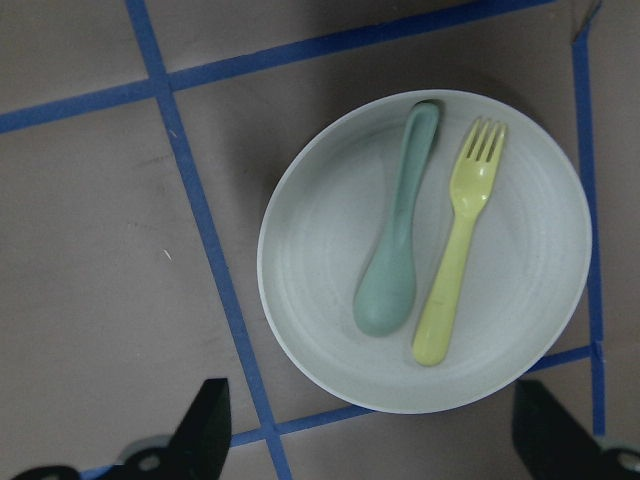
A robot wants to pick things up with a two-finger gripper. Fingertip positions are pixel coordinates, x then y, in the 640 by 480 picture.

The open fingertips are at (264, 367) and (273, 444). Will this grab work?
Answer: No

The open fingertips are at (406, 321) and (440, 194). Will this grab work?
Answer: No

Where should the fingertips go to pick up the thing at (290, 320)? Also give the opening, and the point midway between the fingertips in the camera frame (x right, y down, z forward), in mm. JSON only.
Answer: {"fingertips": [[368, 223], [473, 294]], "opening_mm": 88, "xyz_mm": [61, 14, 300]}

